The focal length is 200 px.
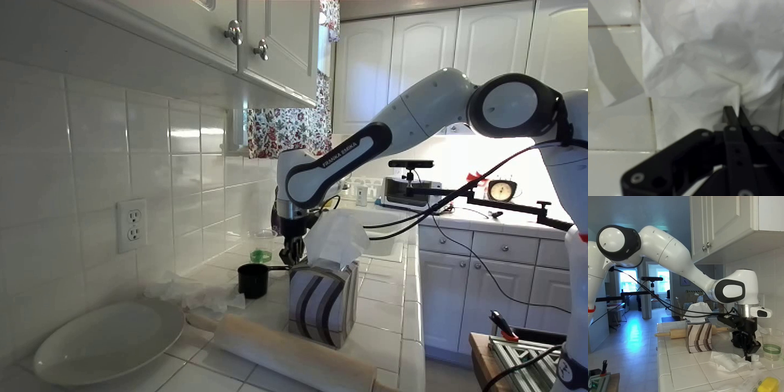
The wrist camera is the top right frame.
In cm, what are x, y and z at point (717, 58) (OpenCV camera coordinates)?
(2.4, -3.0, 15.2)

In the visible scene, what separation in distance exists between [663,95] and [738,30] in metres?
0.08

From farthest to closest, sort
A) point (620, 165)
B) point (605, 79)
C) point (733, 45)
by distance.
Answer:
point (620, 165) > point (605, 79) > point (733, 45)

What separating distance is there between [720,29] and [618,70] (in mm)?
90

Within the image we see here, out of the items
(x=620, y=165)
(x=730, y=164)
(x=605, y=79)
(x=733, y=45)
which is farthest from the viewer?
(x=620, y=165)

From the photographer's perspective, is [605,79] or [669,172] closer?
[669,172]

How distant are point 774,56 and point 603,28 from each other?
0.436 feet

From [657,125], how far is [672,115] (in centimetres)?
1.9

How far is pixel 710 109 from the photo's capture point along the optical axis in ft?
0.55

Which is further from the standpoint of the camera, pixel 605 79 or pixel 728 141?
pixel 605 79

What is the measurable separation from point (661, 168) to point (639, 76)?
0.10 metres

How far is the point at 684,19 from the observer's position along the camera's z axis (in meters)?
0.15

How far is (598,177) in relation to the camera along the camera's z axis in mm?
211

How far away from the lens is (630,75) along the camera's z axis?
17.1cm

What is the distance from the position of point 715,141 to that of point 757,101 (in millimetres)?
59

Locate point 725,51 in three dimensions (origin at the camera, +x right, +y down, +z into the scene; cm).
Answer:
(3.0, -3.5, 14.9)

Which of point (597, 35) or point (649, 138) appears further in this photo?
point (649, 138)

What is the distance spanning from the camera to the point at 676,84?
16.2cm

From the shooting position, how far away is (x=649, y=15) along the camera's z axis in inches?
5.88

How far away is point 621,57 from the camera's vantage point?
167mm

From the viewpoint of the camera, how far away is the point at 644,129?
0.612 ft

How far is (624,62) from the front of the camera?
16.8cm

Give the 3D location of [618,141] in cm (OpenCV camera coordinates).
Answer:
(-6.4, 4.2, 19.4)
